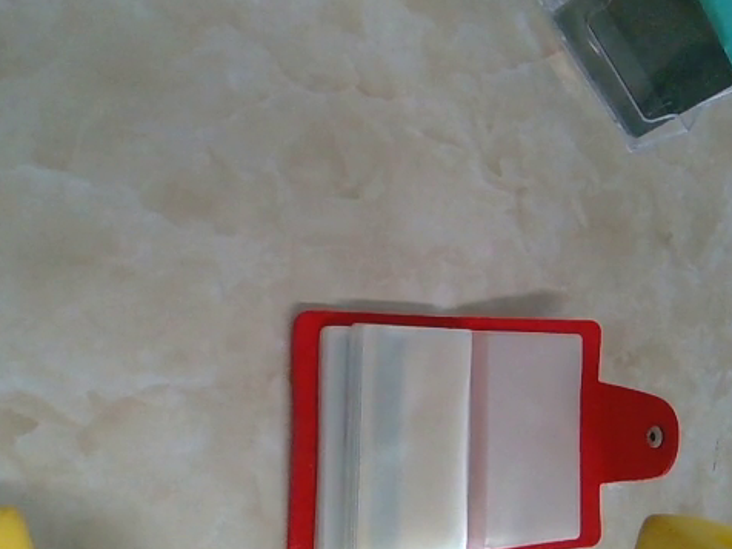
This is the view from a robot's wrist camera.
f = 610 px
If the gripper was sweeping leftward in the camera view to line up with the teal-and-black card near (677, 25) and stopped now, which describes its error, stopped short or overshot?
overshot

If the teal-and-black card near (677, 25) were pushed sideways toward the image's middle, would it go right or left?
left

